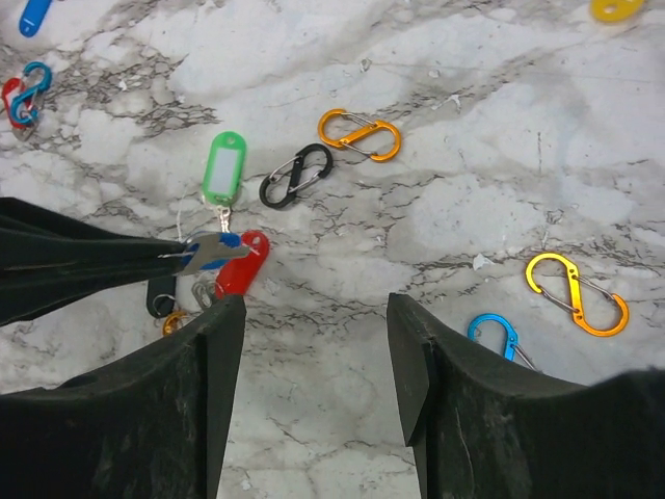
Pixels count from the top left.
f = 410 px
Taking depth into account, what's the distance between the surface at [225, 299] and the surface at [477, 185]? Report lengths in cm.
15.1 cm.

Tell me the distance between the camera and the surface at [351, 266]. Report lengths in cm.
23.8 cm.

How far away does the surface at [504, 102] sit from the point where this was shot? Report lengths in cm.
21.8 cm.

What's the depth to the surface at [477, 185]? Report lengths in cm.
22.0 cm.

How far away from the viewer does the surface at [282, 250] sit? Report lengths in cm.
25.3 cm.

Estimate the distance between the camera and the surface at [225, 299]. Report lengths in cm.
13.4 cm.

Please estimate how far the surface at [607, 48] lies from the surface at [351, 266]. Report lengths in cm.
17.3 cm.

